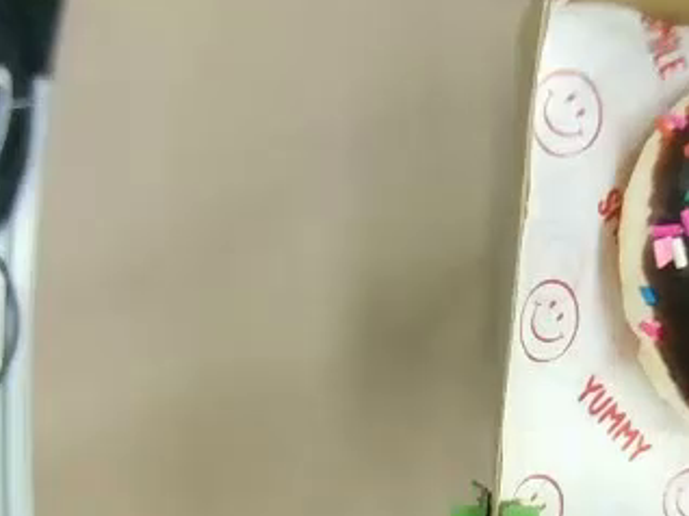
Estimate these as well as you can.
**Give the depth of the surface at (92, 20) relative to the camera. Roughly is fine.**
Approximately 36 centimetres.

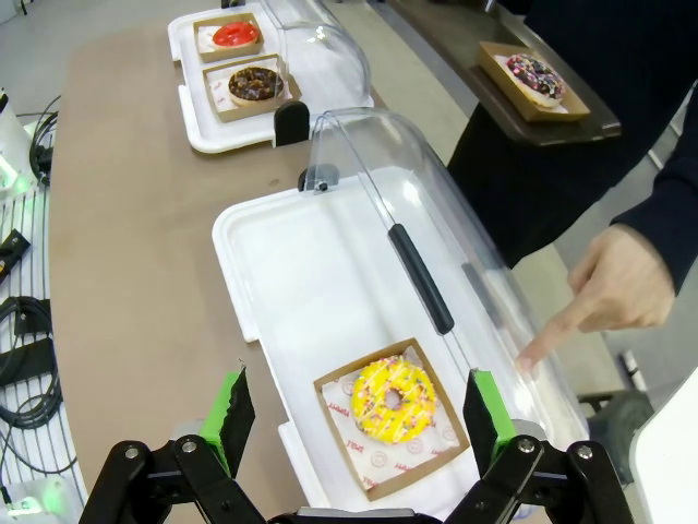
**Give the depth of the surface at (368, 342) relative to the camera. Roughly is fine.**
Approximately 47 centimetres.

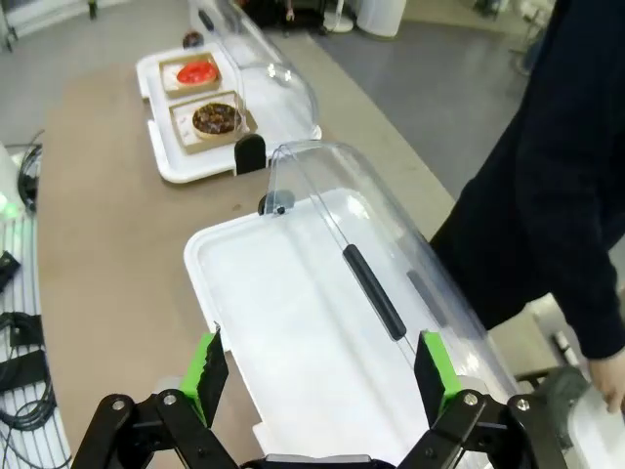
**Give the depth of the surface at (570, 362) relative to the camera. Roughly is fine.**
Approximately 150 centimetres.

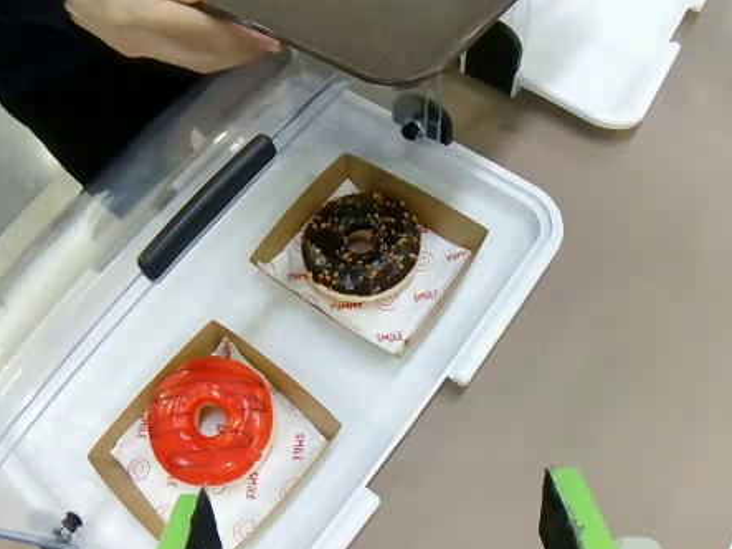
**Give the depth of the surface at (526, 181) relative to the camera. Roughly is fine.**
Approximately 49 centimetres.

